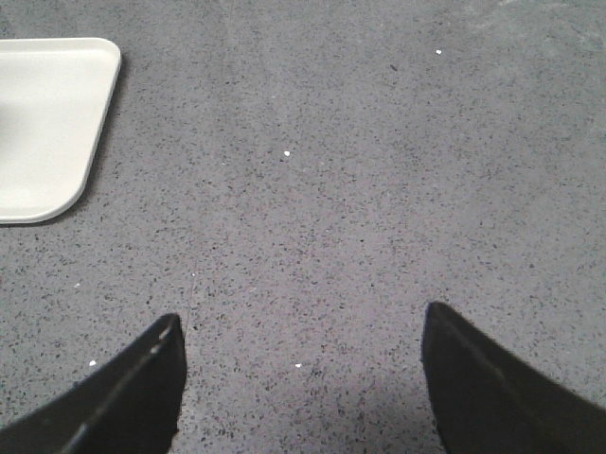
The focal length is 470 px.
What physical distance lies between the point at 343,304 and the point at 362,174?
116 millimetres

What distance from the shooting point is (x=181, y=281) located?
0.32m

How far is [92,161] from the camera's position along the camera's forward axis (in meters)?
0.38

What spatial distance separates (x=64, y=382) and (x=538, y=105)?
43.5 cm

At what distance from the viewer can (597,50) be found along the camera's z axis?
1.566 feet

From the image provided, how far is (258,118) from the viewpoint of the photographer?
41.8cm

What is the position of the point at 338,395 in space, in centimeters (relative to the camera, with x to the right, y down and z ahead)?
(2.3, 10.7, 27.8)

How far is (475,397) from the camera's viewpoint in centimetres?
8.5

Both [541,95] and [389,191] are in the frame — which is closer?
[389,191]

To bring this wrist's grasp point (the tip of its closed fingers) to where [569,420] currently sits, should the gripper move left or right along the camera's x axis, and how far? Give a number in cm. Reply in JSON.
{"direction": "right", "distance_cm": 3.5}

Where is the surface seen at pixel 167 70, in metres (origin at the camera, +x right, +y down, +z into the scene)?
(-0.129, -0.142, 0.456)

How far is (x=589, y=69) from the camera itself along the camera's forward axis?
45.8 cm

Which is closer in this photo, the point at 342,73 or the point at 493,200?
the point at 493,200

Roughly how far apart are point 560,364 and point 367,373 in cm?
11.8

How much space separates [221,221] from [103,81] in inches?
7.98

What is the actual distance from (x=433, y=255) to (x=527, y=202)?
94 millimetres

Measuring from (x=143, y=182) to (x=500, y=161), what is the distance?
29.1 cm

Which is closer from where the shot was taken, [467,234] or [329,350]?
[329,350]

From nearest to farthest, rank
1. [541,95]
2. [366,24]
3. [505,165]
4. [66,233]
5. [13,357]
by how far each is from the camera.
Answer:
[13,357], [66,233], [505,165], [541,95], [366,24]

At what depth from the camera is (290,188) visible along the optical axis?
370mm

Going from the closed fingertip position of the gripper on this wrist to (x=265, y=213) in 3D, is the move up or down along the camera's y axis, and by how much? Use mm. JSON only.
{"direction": "up", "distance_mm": 34}

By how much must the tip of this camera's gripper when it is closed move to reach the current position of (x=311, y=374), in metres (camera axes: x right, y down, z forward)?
(0.004, 0.064, 0.169)

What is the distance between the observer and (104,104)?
408 millimetres

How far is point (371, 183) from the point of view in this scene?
373 millimetres

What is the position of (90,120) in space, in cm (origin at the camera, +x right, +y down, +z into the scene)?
(-18.4, -8.4, 41.1)

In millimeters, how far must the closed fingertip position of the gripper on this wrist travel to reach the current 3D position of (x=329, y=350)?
185

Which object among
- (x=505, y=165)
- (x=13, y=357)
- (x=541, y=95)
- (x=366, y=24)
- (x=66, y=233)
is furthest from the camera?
(x=366, y=24)
